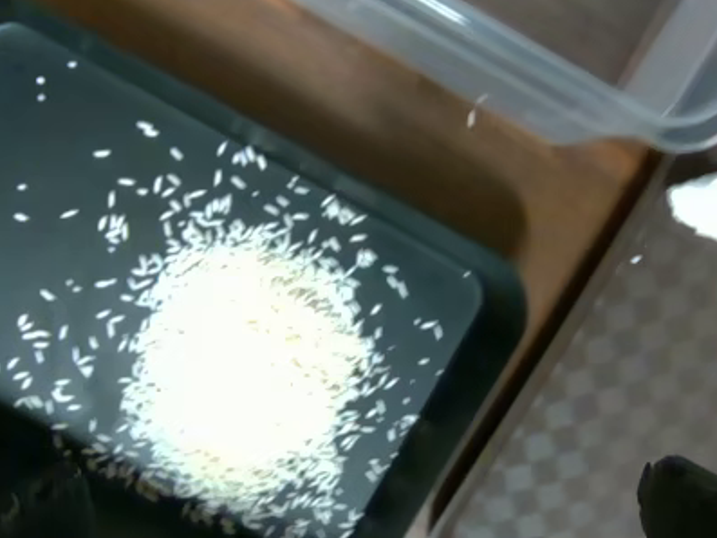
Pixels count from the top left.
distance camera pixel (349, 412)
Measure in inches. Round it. 11 inches
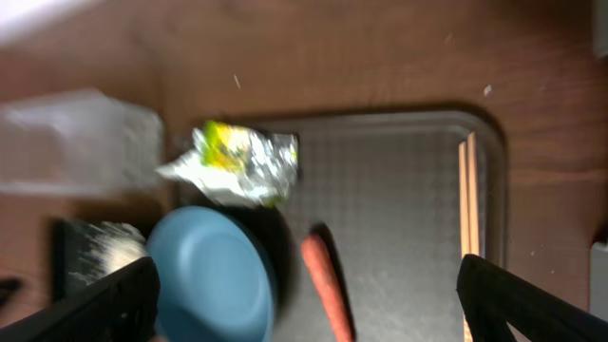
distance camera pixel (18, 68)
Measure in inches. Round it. 27 inches
